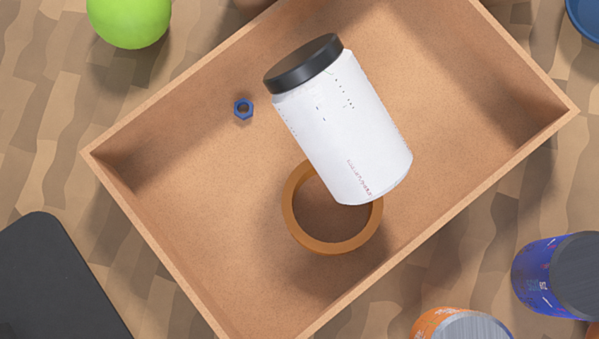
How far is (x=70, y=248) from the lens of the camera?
62.3 cm

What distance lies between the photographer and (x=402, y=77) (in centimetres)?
65.5

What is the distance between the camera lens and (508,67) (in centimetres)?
61.5

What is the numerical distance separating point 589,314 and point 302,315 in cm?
25.6

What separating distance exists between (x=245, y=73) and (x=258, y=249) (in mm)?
185

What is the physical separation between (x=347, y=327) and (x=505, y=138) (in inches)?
9.83

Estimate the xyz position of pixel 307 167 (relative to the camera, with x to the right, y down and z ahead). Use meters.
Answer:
(0.008, -0.002, 0.591)

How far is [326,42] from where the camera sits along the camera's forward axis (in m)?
0.495

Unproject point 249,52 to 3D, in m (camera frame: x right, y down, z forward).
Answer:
(-0.051, -0.119, 0.638)

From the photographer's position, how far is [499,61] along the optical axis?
62.3cm

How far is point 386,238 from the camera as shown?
62.5 cm

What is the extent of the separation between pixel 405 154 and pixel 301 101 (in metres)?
0.103

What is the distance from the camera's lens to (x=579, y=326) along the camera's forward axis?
1.997 ft

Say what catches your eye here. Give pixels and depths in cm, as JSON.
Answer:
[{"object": "nut", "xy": [240, 103], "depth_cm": 64.6}, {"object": "can", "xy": [559, 275], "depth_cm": 51.0}, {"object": "jar", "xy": [338, 120], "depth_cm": 49.4}]

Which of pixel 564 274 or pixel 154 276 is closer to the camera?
pixel 564 274

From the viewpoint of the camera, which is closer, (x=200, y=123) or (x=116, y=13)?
(x=116, y=13)

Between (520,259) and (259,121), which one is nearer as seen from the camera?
(520,259)

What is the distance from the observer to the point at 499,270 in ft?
2.035
